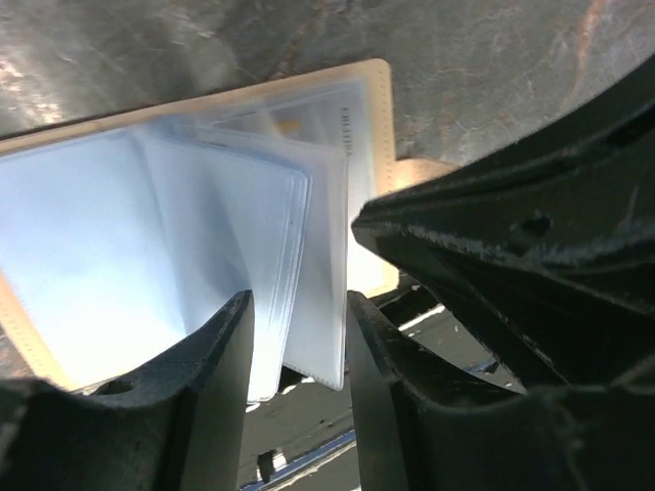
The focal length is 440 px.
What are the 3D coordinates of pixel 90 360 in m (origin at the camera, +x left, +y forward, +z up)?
(0.100, 0.181, -0.049)

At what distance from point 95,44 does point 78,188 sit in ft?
0.148

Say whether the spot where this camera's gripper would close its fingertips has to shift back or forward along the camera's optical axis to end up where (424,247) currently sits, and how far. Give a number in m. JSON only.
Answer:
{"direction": "back", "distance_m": 0.030}

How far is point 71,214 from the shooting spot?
0.145m

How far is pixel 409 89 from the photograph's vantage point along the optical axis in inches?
6.69

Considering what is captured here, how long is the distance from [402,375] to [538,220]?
0.118 feet

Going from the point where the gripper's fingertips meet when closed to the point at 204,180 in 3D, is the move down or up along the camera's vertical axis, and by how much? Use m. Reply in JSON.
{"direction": "up", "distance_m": 0.039}

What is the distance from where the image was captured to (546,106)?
194 mm

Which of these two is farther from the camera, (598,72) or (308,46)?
(598,72)

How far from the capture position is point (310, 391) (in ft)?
0.768

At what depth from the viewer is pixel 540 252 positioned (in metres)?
0.072

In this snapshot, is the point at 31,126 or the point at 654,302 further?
the point at 31,126

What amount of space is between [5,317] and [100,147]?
79mm

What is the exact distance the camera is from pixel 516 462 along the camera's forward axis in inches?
1.55

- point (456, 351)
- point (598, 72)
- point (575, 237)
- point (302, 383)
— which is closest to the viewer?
point (575, 237)

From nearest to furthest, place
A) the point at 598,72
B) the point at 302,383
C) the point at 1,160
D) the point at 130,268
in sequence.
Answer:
the point at 1,160 < the point at 130,268 < the point at 598,72 < the point at 302,383

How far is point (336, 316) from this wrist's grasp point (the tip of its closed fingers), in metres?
0.013

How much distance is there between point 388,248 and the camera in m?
0.136

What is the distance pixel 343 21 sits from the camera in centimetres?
15.0

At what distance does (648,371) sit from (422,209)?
2.34 inches

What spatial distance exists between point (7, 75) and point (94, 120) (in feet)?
0.084

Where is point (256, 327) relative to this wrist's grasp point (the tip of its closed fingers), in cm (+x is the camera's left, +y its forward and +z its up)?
(1.6, 0.8, -1.0)

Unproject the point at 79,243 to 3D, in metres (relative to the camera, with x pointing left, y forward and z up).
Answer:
(0.088, 0.153, 0.001)

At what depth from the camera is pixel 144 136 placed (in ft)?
0.471

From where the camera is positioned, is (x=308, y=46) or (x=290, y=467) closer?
(x=308, y=46)

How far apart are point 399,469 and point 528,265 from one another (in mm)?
39

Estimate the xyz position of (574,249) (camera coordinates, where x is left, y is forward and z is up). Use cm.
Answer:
(-3.5, 6.4, -0.1)
